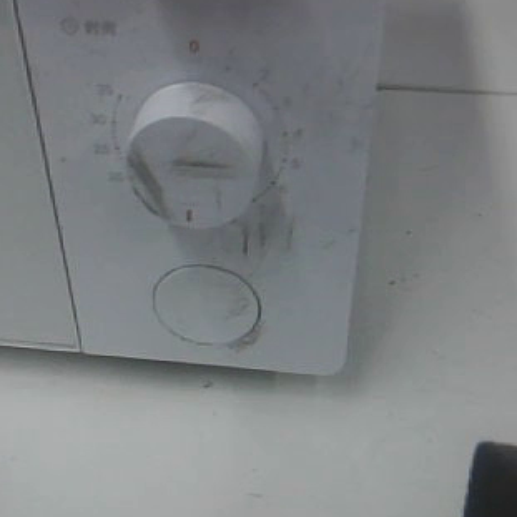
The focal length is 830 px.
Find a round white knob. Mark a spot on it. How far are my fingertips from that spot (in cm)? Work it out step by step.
Where the fingertips would meet: pixel (226, 506), depth ≈ 12.0 cm
Round white knob: pixel (195, 148), depth ≈ 21.3 cm
Ahead = object depth - fingertip depth = 21.3 - 12.0 = 9.3 cm
Right of the fingertips ≈ -0.8 cm
Down from the fingertips ≈ -6.8 cm
Distance = √(ahead² + right² + down²) = √(9.3² + (-0.8)² + (-6.8)²) = 11.5 cm
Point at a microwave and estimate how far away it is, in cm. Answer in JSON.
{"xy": [83, 138], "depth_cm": 23.5}
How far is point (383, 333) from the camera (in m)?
0.33
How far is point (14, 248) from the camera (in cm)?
26.7
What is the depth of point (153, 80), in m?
0.22
